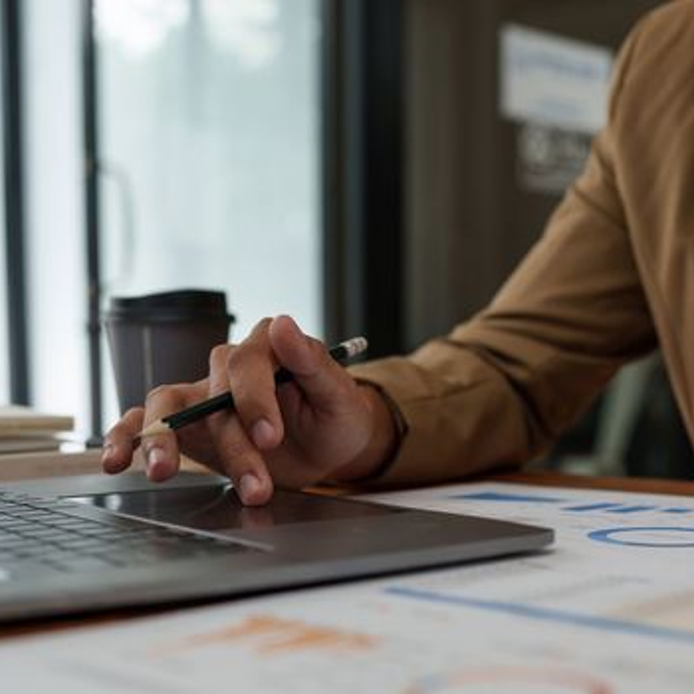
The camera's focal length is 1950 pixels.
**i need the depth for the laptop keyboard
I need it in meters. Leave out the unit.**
0.95

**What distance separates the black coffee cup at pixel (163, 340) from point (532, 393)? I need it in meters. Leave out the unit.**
0.31

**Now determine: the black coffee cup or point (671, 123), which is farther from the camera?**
point (671, 123)

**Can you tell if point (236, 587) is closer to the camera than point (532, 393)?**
Yes

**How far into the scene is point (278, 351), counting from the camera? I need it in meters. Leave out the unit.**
1.18

